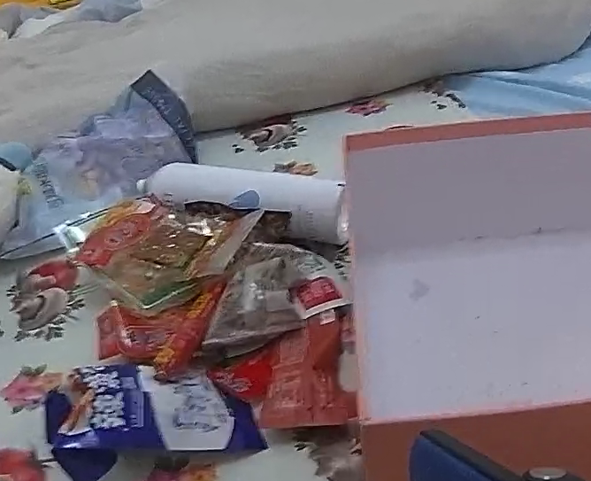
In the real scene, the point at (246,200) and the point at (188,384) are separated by 213 mm, point to point.
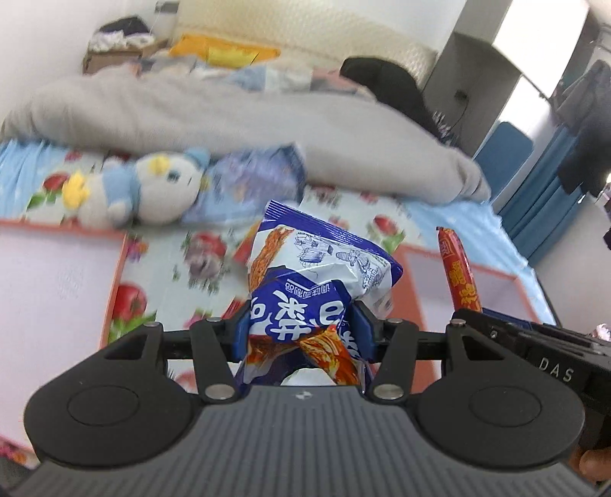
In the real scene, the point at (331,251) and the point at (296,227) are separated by 32 mm, point to point.
